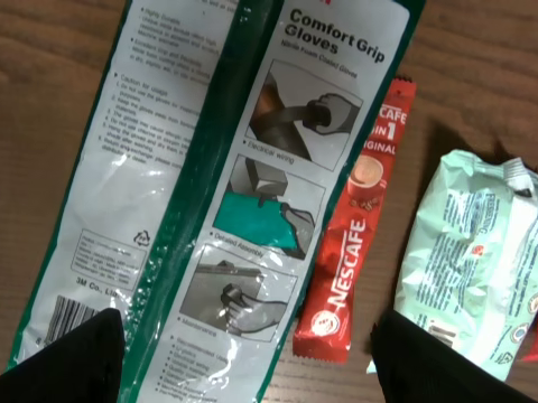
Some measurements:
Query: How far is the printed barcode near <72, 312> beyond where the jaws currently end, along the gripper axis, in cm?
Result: 7.1 cm.
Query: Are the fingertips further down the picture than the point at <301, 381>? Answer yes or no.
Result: No.
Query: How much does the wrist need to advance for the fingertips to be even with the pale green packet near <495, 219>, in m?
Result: 0.090 m.
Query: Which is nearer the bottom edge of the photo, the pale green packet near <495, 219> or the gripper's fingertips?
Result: The gripper's fingertips.
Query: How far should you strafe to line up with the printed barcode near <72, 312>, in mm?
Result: Left by 90 mm.
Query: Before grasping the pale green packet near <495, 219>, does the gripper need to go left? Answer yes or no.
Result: No.
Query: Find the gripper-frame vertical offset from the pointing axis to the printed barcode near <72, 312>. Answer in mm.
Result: Down by 62 mm.
